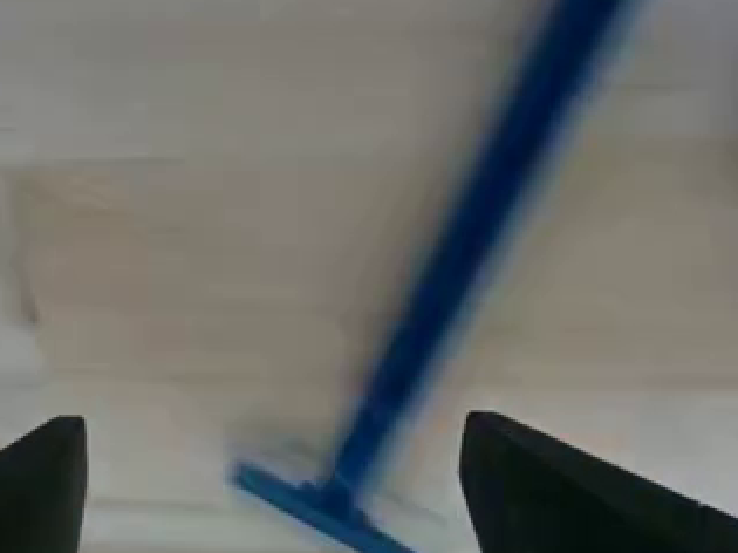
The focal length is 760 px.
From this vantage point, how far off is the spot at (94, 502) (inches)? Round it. Around 6 in.
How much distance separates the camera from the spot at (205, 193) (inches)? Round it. Around 5 in.
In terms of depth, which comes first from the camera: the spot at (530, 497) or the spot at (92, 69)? The spot at (530, 497).
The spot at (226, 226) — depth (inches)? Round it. Around 5 in.
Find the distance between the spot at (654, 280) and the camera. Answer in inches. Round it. Around 5 in.
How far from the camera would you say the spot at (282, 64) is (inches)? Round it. Around 5 in.
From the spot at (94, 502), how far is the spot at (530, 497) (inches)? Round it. Around 4 in.
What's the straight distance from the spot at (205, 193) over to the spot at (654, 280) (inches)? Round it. Around 3 in.
